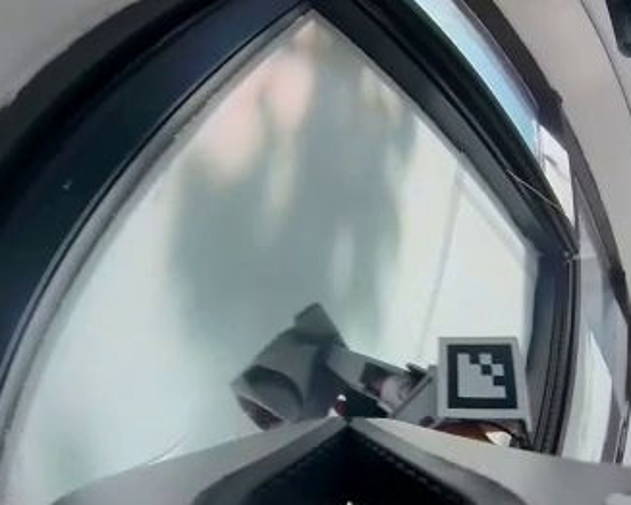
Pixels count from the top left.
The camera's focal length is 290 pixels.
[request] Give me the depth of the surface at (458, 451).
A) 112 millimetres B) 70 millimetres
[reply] B)
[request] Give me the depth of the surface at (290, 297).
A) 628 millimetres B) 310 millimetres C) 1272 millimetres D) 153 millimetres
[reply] B)
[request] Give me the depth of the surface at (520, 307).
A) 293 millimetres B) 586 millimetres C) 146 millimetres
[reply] B)
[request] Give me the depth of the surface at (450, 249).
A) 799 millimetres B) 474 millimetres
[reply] B)
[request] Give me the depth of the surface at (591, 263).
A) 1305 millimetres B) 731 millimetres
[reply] A)
